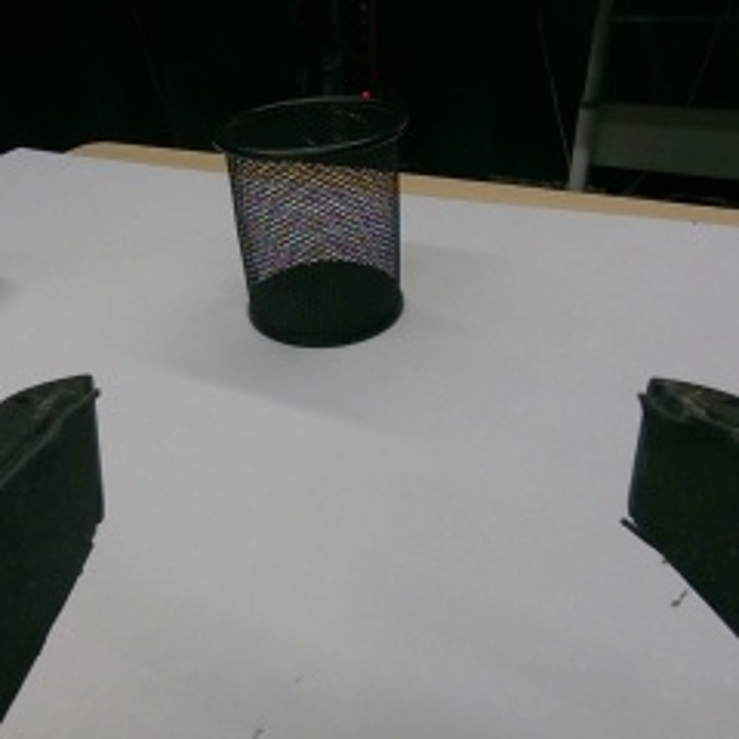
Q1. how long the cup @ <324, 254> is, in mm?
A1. 128 mm

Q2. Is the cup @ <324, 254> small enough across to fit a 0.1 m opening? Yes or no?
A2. yes

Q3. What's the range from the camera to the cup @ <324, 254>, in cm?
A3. 30.4 cm

